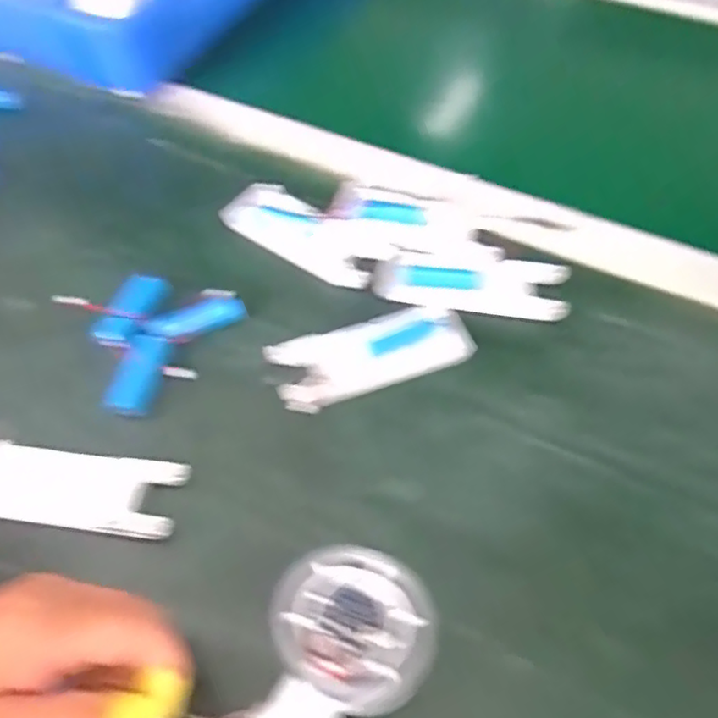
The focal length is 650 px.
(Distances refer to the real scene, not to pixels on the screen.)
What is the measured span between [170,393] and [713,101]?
1217 mm

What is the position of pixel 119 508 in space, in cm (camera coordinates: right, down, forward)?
(-12.2, 7.6, 32.9)

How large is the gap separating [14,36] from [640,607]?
63.5 centimetres

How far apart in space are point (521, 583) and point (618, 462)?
88 millimetres

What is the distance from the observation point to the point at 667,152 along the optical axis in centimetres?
126.1

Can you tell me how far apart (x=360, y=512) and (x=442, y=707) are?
97 millimetres

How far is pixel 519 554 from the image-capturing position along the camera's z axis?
0.33m

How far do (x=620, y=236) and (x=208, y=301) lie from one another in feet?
0.91

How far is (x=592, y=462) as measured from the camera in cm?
35.2

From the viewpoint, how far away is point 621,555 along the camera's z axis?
32.4cm

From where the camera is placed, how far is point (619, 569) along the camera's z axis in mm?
320

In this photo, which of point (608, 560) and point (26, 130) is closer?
point (608, 560)

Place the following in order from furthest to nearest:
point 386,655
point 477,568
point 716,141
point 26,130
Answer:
point 716,141 > point 26,130 > point 477,568 > point 386,655

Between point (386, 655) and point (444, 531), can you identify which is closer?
point (386, 655)

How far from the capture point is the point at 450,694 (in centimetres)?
28.9

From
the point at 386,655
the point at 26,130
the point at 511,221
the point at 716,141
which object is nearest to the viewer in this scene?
the point at 386,655

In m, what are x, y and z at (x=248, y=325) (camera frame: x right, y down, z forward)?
(-0.069, -0.021, 0.401)

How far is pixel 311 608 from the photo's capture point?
0.874 ft

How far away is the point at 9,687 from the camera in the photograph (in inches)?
9.23

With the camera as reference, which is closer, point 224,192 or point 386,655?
point 386,655

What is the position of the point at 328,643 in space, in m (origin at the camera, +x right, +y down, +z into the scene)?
(-0.012, 0.114, 0.259)

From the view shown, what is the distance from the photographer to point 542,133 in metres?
1.25

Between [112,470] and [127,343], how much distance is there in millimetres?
82
